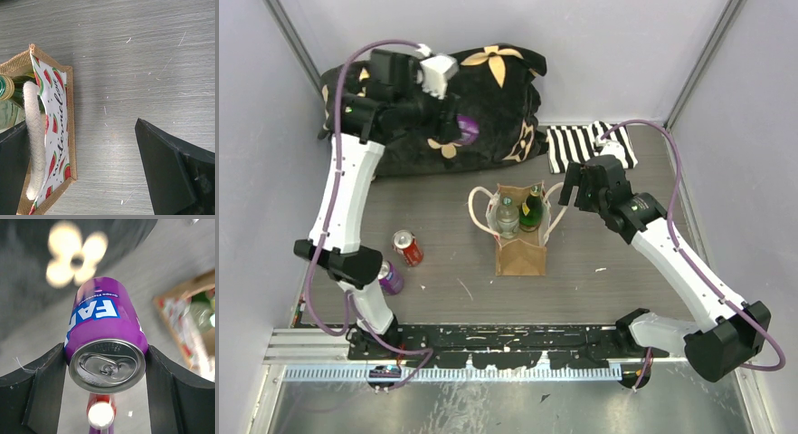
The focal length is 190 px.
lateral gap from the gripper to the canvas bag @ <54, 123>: left 4.2 centimetres
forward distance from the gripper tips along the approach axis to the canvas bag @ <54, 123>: 5.5 centimetres
